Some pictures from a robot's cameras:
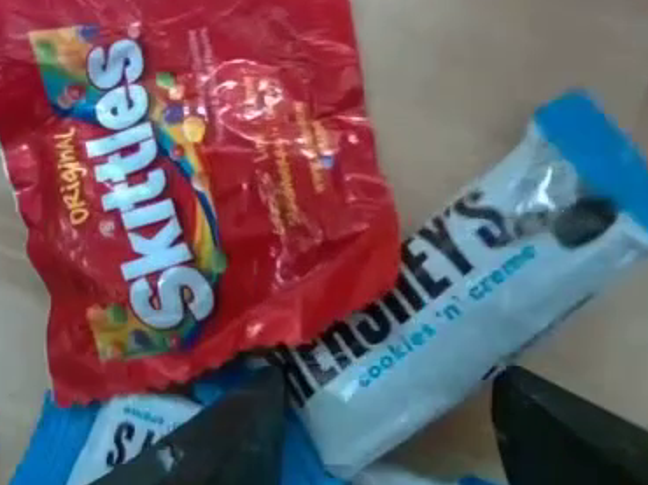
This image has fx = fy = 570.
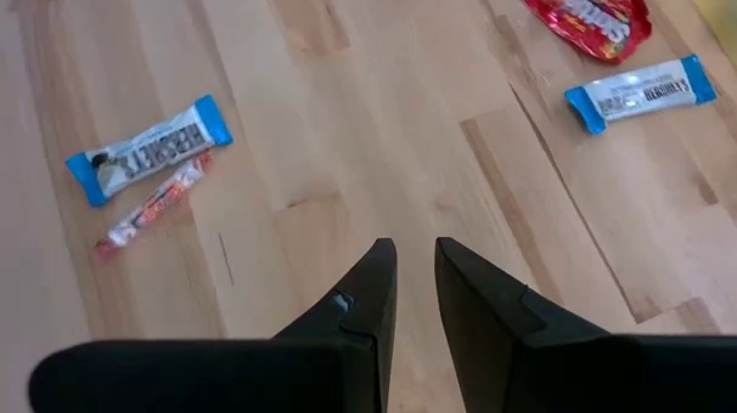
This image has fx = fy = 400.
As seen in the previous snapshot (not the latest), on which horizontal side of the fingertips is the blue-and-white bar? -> right
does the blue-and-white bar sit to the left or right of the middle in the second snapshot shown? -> left
